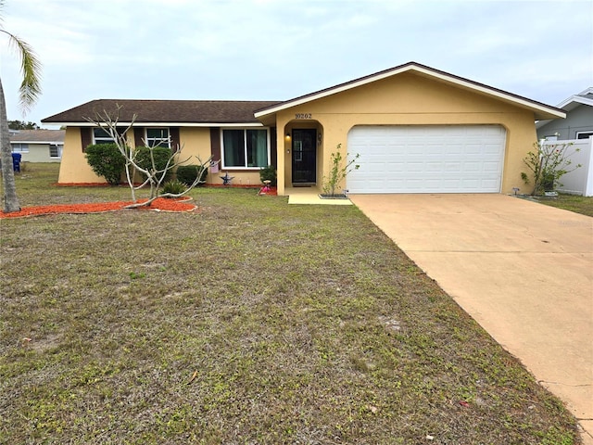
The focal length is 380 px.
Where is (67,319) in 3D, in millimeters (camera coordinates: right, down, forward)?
(-2090, 883, 3482)

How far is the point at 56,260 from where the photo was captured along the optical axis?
521 centimetres

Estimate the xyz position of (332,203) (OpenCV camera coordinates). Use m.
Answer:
(1.02, -0.54, 10.95)

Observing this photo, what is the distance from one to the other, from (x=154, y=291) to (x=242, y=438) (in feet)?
8.11

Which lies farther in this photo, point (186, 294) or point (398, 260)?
point (398, 260)

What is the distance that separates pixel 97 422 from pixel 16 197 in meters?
8.41

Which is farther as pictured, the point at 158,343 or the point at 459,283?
the point at 459,283

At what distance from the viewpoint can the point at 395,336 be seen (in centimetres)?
323

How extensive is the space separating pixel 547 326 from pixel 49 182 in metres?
18.9

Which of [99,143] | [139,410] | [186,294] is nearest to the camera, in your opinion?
[139,410]

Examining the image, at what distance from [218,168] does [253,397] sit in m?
14.2

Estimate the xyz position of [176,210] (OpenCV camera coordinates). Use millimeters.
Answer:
(-2858, -276, 9102)

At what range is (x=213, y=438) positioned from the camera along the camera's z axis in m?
2.08

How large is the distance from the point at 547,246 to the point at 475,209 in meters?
3.70

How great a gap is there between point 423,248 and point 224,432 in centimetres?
470

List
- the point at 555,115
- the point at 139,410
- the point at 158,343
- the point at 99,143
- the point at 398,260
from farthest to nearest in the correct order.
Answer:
the point at 99,143
the point at 555,115
the point at 398,260
the point at 158,343
the point at 139,410

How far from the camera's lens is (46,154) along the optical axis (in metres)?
40.4

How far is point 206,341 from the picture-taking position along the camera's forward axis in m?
3.12

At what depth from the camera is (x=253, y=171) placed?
52.5 feet

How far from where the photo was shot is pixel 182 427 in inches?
85.3

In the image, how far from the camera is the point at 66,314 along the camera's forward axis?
141 inches

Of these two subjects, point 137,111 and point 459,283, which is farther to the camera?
point 137,111

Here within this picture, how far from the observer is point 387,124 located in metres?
12.5
